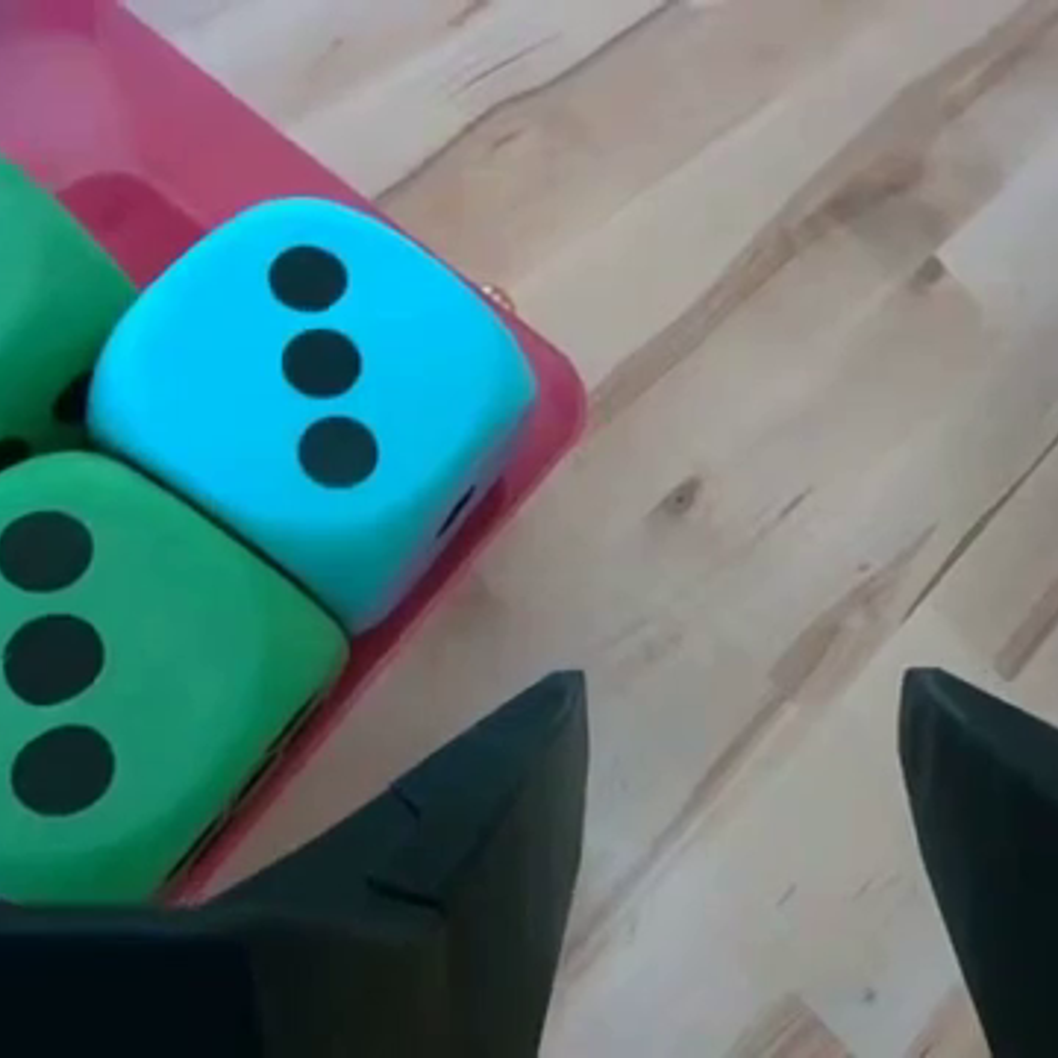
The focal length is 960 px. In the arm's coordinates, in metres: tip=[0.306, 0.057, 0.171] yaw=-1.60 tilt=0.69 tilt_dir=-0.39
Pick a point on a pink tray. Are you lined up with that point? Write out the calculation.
Pink tray: pixel (60, 77)
Spot straight below the gripper: (526, 775)
Offset right in the picture ≈ -0.151 m
Offset up in the picture ≈ 0.201 m
Picture right, in the arm's axes = (cos(yaw), sin(yaw)) = (cos(-1.60), sin(-1.60)) = (-0.029, -1.000)
Picture up, in the arm's axes = (-sin(yaw), cos(yaw)) = (1.000, -0.029)
Move = offset right × picture right + offset up × picture up = -0.151 × (-0.029, -1.000) + 0.201 × (1.000, -0.029) = (0.205, 0.145) m
Goal = tip + move = (0.306, 0.057) + (0.205, 0.145) = (0.511, 0.202) m
Distance to move = √(0.205² + 0.145²) = 0.251 m
Lined up (within 0.02 m)? 0.251 ≥ 0.02, so no
